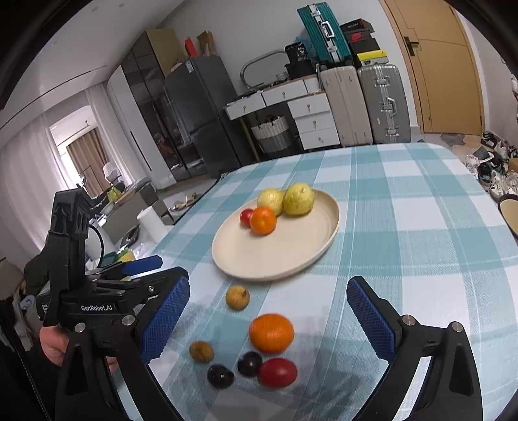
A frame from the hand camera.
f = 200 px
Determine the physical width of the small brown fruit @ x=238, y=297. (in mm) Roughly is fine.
Around 26 millimetres, I'd say.
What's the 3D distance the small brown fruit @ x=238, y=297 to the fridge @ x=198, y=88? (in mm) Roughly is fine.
About 1998 millimetres, straight-line.
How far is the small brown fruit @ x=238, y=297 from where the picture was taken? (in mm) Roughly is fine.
Maybe 201 millimetres.
